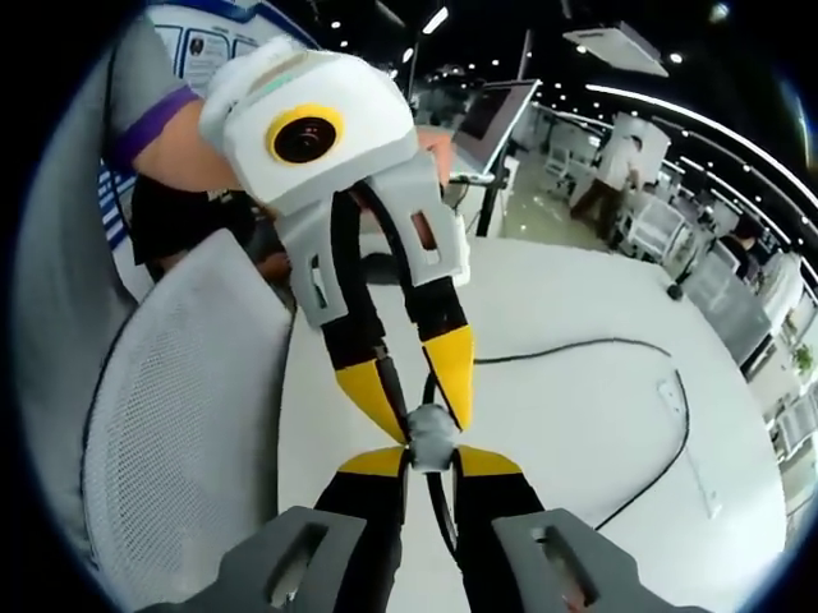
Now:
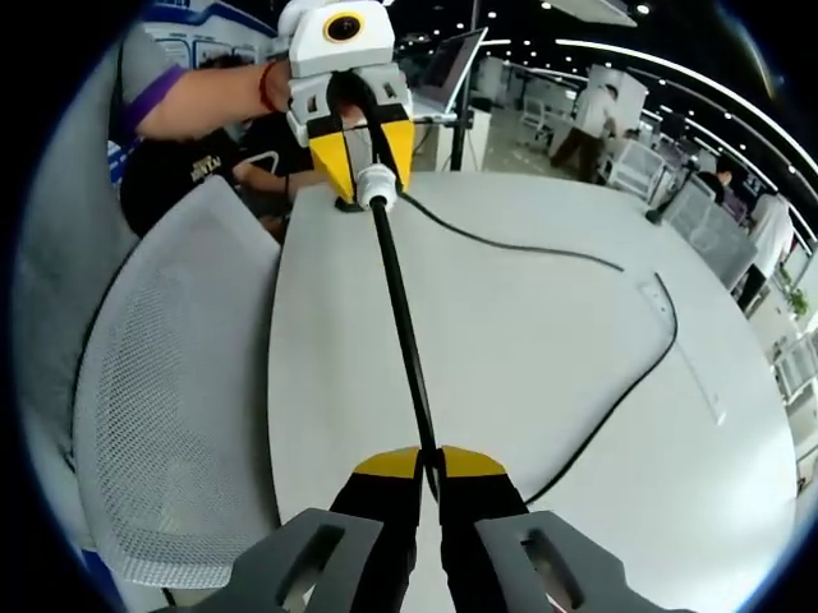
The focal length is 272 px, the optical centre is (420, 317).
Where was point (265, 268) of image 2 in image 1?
[274, 340]
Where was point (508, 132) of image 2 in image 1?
[531, 177]
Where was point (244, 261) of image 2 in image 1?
[252, 333]
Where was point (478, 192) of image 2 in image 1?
[507, 266]
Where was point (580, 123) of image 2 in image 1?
[604, 174]
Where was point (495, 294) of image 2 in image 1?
[517, 403]
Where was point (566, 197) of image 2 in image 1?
[593, 273]
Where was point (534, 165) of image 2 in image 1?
[554, 214]
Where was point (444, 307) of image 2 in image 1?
hidden
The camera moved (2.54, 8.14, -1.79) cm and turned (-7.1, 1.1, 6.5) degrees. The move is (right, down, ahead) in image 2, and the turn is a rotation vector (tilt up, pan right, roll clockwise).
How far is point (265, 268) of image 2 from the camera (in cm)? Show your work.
Same point in image 1: (274, 340)
Lens distortion: too large to triangulate
Estimated depth ≈ 33.8 cm
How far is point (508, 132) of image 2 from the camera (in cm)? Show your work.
Same point in image 1: (531, 177)
Lens distortion: too large to triangulate
Estimated depth ≈ 387.7 cm
